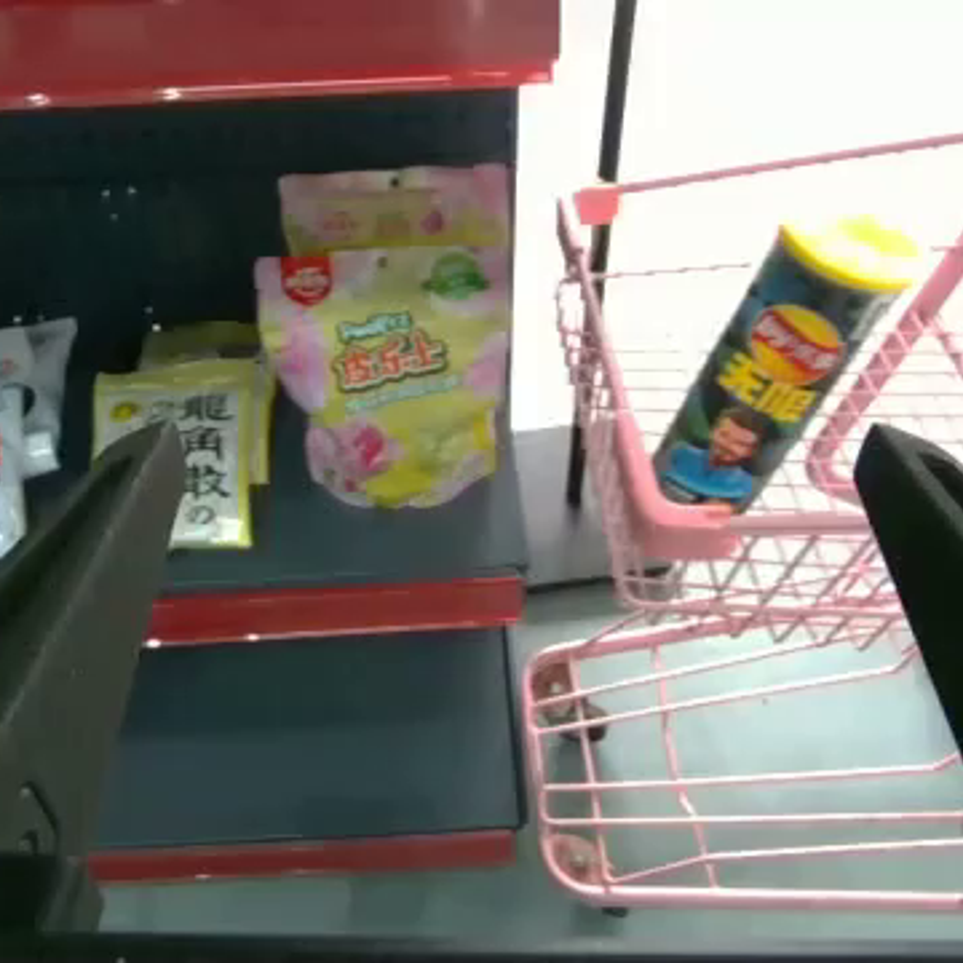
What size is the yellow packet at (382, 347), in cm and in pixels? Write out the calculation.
Actual size ≈ 19.3 cm
Endpoints: (382, 250), (382, 506)
Size in the image = 506 - 250 = 256 px
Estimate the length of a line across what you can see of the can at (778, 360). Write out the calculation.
Actual size ≈ 5.9 cm
Endpoints: (728, 324), (825, 394)
Size in the image = √((825 - 728)² + (394 - 324)²) = 120 px
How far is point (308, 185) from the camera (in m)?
0.635
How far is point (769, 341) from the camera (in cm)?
43.3
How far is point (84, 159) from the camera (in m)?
0.690
